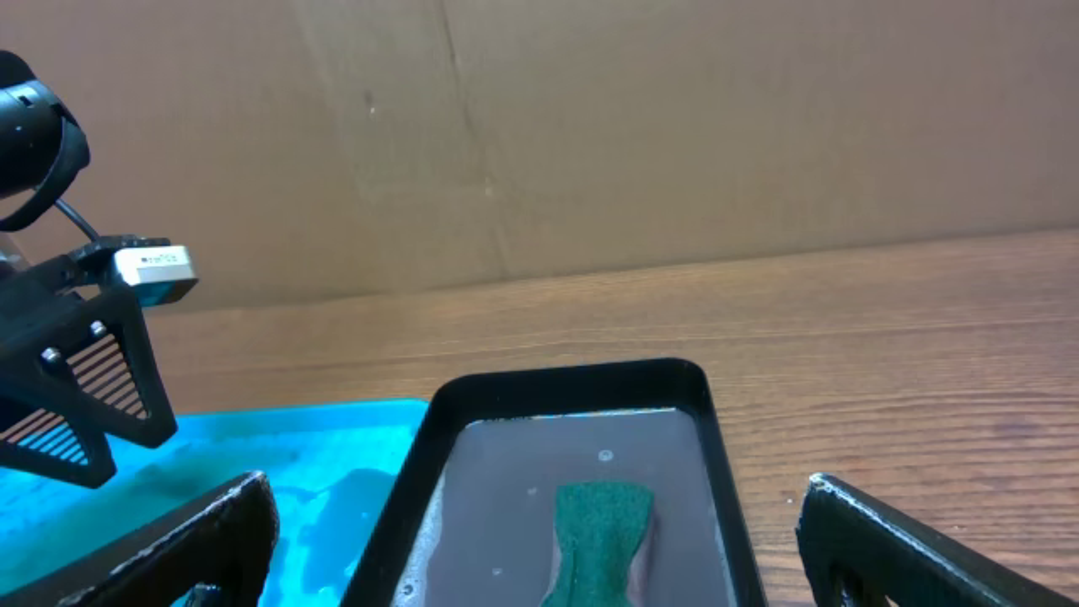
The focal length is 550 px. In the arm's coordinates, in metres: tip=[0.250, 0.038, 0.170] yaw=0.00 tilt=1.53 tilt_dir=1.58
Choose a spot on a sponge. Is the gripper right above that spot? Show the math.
Sponge: at (601, 525)
Where the gripper would land: below the picture
Error right in the picture ≈ 0.006 m
Error up in the picture ≈ 0.128 m
Picture right, in the arm's axes = (cos(yaw), sin(yaw)) = (cos(0.00), sin(0.00)) = (1.000, 0.000)
Picture up, in the arm's axes = (-sin(yaw), cos(yaw)) = (0.000, 1.000)
Move = error right * picture right + error up * picture up = 0.006 * (1.000, 0.000) + 0.128 * (0.000, 1.000) = (0.006, 0.128) m
Target = tip + move = (0.250, 0.038) + (0.006, 0.128) = (0.256, 0.166) m
Distance to move = sqrt(0.006^2 + 0.128^2) = 0.128 m
Lined up (within 0.02 m)? 0.128 >= 0.02, so no
